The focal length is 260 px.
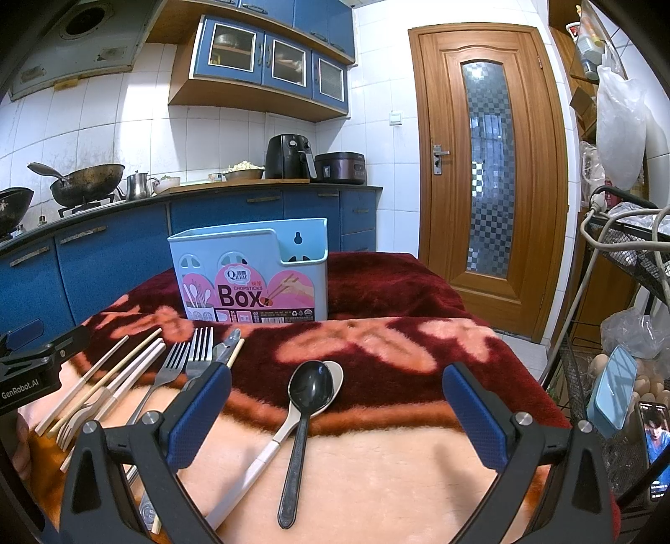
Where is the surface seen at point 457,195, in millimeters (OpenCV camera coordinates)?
(678, -531, 1245)

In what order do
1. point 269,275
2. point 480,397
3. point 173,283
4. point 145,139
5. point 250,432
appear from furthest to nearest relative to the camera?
point 145,139 → point 173,283 → point 269,275 → point 250,432 → point 480,397

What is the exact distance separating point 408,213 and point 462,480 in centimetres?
152.8

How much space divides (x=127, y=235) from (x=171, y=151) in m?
0.698

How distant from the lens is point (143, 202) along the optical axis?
1.767 ft

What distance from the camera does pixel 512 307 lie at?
1218 mm

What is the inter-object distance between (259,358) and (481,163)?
4.735 ft

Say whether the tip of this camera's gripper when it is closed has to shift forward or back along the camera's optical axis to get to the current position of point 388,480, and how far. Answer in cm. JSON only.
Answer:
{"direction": "back", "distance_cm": 2.4}

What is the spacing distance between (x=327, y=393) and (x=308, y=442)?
39 millimetres

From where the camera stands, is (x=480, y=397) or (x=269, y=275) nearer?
(x=480, y=397)

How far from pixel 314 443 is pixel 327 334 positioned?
130mm

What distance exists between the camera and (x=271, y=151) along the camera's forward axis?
1.188 m

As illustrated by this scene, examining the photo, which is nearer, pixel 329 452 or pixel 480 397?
pixel 480 397

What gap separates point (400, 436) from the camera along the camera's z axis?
0.133 m

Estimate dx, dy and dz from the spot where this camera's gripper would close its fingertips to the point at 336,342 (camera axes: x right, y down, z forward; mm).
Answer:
(-1, 12, 108)

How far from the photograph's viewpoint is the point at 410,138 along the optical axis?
1289 millimetres

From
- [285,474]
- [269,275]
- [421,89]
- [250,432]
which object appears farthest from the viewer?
[421,89]

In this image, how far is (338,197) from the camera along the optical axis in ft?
4.085

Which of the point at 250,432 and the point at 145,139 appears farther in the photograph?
the point at 145,139

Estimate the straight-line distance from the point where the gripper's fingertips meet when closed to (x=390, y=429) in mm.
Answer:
59

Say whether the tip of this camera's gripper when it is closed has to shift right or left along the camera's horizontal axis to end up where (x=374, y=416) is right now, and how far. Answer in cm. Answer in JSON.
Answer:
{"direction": "right", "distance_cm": 2.4}

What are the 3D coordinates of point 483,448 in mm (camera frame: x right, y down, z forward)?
(50, 53, 64)

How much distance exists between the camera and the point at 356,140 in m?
1.493

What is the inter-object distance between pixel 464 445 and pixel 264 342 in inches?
7.63

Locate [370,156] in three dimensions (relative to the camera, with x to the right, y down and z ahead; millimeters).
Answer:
(224, -862, 1479)

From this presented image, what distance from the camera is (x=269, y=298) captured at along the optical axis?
0.274 meters

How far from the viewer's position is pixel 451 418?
0.141 m
